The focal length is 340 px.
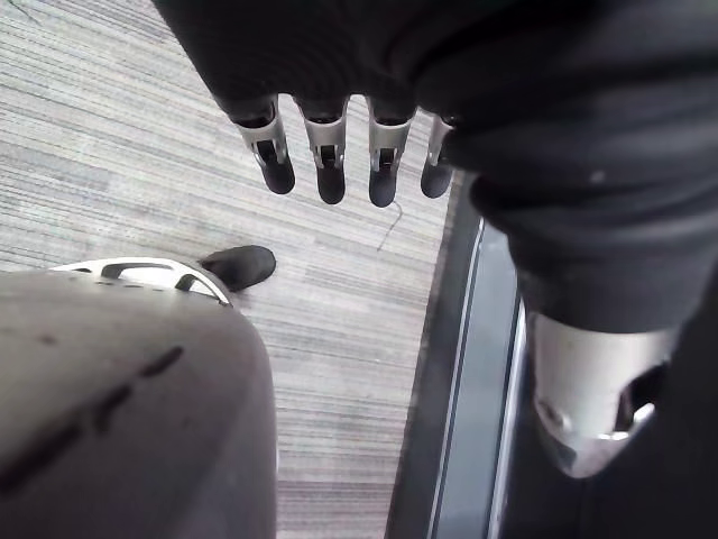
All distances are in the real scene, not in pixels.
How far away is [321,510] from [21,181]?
2.292ft

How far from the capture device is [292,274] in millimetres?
604

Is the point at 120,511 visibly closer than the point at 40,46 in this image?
Yes

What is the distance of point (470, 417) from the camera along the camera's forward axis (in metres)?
0.57

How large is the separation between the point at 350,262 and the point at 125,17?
515 millimetres

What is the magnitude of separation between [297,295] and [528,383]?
44.0 cm

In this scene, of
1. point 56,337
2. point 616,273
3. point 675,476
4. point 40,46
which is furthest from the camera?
point 675,476

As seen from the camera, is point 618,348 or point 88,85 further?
point 88,85

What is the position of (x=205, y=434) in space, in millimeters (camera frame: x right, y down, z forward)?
(-55, 53, 116)

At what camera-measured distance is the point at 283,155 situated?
151mm

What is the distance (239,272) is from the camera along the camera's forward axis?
1.723ft

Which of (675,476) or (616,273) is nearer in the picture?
(616,273)

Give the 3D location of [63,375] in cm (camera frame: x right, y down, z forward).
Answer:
(-9.1, 2.9, 10.1)

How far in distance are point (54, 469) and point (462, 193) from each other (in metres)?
0.72

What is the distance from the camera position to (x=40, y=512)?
6.8 centimetres

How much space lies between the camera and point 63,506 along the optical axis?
0.07 m

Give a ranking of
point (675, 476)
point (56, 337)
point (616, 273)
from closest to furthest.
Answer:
point (616, 273), point (56, 337), point (675, 476)

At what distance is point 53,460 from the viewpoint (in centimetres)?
7.7

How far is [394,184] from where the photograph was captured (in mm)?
182

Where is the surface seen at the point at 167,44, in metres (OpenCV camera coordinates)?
(-0.317, -0.369, 0.536)

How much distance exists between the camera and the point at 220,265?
0.52 metres

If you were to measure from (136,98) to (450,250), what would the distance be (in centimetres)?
59.0

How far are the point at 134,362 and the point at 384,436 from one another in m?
0.62
